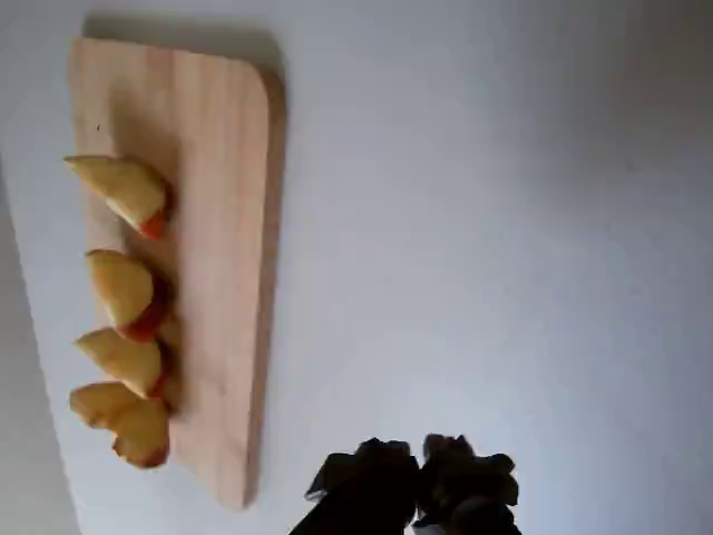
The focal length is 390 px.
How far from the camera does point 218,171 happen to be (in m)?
0.14

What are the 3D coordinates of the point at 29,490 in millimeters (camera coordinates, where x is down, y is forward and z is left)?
(237, 458, 353)

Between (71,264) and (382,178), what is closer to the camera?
(382,178)

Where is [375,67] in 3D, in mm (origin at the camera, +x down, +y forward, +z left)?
(-59, 102, -13)

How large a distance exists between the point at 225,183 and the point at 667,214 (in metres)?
0.13

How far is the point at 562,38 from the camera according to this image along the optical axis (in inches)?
3.03

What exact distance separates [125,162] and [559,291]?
170 millimetres

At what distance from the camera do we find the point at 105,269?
0.567 feet

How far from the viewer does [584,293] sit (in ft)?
0.29

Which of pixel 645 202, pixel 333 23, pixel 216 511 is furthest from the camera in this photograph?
pixel 216 511

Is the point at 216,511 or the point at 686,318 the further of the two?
the point at 216,511

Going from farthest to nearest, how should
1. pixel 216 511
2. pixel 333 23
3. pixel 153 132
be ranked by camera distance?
pixel 216 511 > pixel 153 132 > pixel 333 23

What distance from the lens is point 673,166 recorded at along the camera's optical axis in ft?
0.24

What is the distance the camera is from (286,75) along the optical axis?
0.391ft

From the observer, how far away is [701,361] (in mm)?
78

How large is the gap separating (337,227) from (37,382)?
0.44 meters

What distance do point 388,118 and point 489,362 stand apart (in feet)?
0.24

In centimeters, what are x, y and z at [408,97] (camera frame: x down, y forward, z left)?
(-5.0, 9.9, -2.1)

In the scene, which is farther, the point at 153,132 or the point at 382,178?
the point at 153,132

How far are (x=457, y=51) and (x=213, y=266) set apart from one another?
114 mm

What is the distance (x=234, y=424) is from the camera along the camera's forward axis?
185 millimetres

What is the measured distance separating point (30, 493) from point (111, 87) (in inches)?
20.16

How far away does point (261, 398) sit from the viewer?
0.17m
